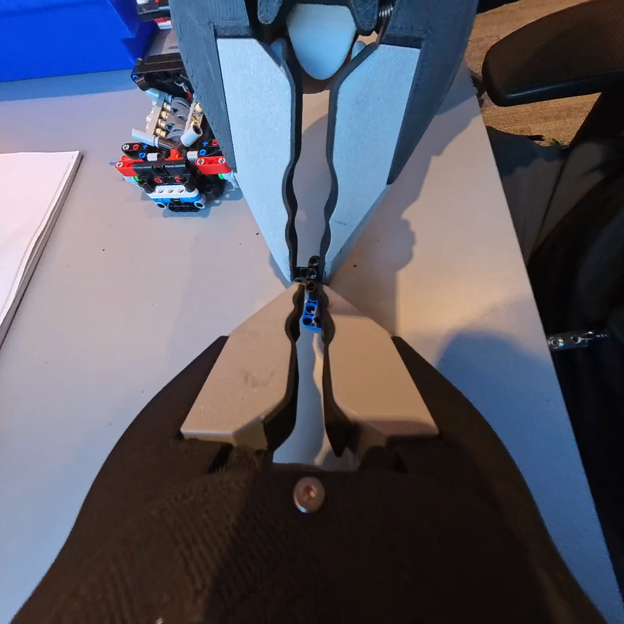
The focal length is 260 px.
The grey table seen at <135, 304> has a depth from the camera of 0.19 meters.
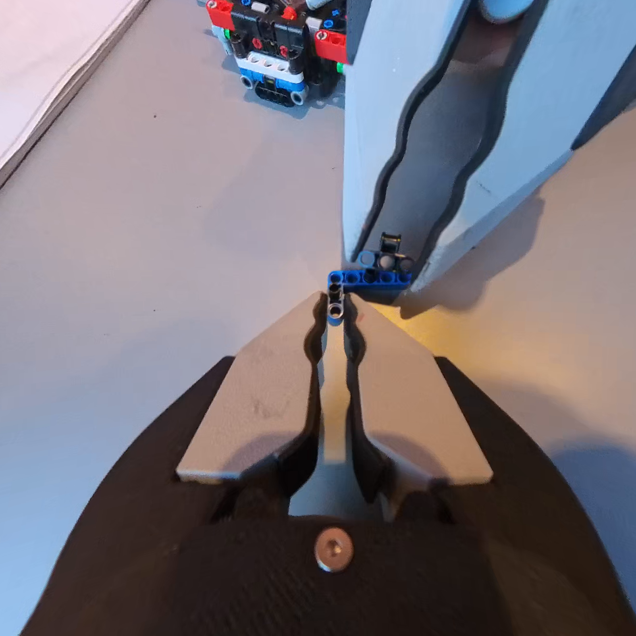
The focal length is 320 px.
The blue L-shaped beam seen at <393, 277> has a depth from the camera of 0.14 meters.
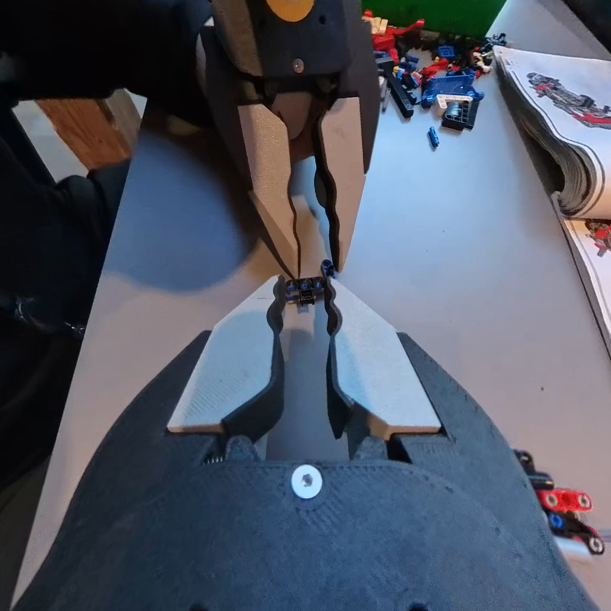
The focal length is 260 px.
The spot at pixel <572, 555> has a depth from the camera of 0.10 meters.
